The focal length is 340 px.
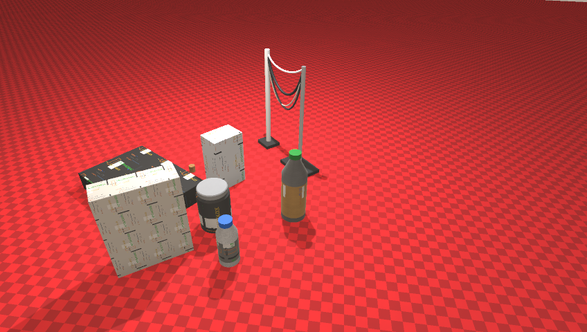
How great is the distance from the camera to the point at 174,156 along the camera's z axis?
1150 mm

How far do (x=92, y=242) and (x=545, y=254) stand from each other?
1.094 m

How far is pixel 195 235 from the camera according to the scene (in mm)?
856

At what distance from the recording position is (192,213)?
0.923 metres

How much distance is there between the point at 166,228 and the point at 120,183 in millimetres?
139

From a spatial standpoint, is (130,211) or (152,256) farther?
(152,256)

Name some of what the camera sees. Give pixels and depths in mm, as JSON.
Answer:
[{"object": "box", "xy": [223, 154], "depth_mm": 948}, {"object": "jar", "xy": [212, 203], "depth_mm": 802}, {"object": "bottle", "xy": [293, 188], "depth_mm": 840}]

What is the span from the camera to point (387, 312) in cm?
69.5

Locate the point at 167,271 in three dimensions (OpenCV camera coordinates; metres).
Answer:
(-0.279, 0.234, 0.764)

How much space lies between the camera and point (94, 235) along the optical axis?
2.780ft

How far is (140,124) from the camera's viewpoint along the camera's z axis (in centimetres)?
133.5

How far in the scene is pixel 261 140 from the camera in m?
1.223

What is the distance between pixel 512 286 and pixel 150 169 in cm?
81.9

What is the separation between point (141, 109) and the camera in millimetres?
1442

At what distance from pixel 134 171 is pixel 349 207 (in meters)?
0.614

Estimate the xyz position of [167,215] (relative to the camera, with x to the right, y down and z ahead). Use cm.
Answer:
(-26.6, 10.5, 72.9)

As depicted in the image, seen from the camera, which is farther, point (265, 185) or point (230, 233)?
point (265, 185)

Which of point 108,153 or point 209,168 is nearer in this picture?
point 209,168
